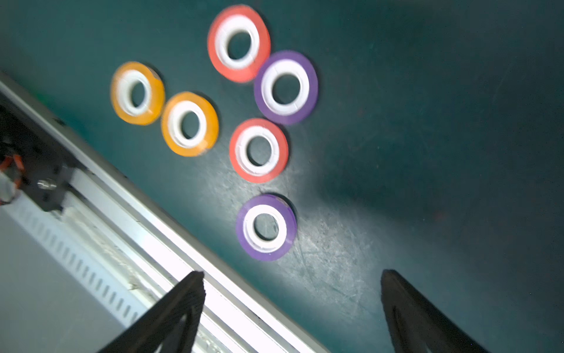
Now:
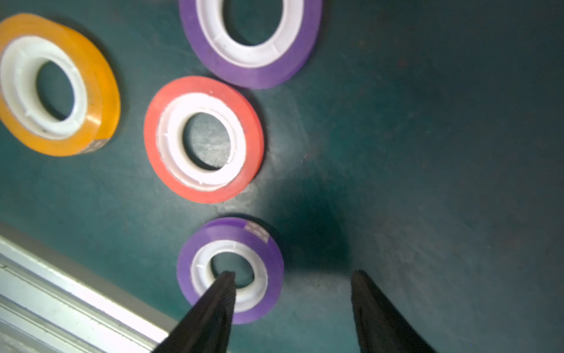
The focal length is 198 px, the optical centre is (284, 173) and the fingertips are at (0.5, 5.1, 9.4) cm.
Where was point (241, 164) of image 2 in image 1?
[275, 163]
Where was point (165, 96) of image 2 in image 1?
[241, 128]
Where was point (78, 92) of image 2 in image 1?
[202, 126]
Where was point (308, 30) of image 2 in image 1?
[312, 96]
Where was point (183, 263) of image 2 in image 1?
[239, 218]
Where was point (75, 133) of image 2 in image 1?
[196, 145]
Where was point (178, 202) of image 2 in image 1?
[240, 182]
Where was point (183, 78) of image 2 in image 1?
[250, 119]
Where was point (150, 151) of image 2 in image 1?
[231, 154]
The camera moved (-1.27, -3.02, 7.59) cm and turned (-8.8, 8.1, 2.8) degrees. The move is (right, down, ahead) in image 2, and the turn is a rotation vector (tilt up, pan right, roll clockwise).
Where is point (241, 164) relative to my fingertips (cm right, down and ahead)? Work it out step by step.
Same point in image 1: (275, 163)
Lens distortion: small
Without the rotation = (275, 163) rotated by (8.8, -8.1, -2.8) degrees = (245, 133)
Shift in y = 133 - 164 = -31 px
Pixels from centre = 133 - 173 = -40 px
Depth = (focal length · move down - pixels from centre · move ahead) / shift = (198 · (-3.02) - (-40) · 7.59) / (-31) = (-597.96 - (-303.6)) / (-31) = -294.36 / (-31) = 9.5 cm
Right of the camera = (x - centre x) · depth / focal length = (241 - 284) · 9.5 / 198 = -2.1 cm
Down from the camera = (y - centre y) · depth / focal length = (164 - 173) · 9.5 / 198 = -0.4 cm
Offset = (right, down, depth) - fingertips = (-2.1, -0.4, 9.5) - (0.5, 5.1, 9.4) = (-2.6, -5.5, 0.1) cm
Between the fingers? no
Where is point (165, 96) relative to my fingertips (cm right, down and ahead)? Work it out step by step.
Same point in image 1: (241, 128)
Lens distortion: small
Without the rotation = (241, 128) rotated by (8.8, -8.1, -2.8) degrees = (204, 95)
Shift in x = 204 - 165 = 39 px
Pixels from centre = 204 - 284 = -80 px
Depth = (focal length · move right - pixels from centre · move ahead) / shift = (198 · (-1.27) - (-80) · 7.59) / 39 = (-251.46 - (-607.2)) / 39 = 355.74 / 39 = 9.1 cm
Right of the camera ≈ -5.5 cm
Down from the camera ≈ -3.3 cm
Offset = (right, down, depth) - fingertips = (-5.5, -3.3, 9.1) - (0.5, 5.1, 9.4) = (-6.0, -8.4, -0.3) cm
Between the fingers? no
